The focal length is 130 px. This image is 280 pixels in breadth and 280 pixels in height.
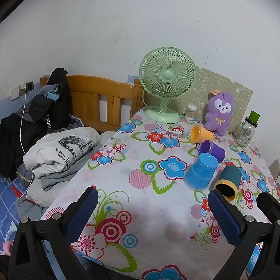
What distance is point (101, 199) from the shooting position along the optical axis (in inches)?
9.83

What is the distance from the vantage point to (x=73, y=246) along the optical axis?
0.505 feet

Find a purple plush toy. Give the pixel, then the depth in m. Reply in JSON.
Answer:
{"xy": [220, 113], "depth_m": 0.530}

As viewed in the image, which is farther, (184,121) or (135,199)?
(184,121)

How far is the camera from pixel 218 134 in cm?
57.2

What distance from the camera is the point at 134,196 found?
0.871 ft

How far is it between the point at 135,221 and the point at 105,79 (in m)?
0.72

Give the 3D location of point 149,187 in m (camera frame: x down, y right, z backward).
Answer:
(0.108, 0.022, -0.292)

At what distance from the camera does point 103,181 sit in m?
0.29

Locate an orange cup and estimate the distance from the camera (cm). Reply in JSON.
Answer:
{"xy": [201, 134], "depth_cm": 42.6}

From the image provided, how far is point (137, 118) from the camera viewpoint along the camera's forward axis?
0.58 meters

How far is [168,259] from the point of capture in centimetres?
15.5

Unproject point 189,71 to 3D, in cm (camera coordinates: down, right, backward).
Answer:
(-25.6, 17.3, -42.0)

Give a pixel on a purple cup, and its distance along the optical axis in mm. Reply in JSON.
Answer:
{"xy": [212, 150], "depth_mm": 343}

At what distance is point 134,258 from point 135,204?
112 mm

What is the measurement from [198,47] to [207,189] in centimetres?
63.1

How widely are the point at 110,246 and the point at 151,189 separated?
0.16 m

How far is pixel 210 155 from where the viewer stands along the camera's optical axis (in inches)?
11.26

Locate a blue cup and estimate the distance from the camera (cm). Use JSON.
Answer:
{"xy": [201, 171], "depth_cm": 26.8}

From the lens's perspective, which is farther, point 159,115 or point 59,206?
point 159,115

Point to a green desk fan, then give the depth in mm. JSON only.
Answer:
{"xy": [167, 84], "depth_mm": 453}

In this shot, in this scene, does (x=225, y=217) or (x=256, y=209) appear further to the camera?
(x=256, y=209)
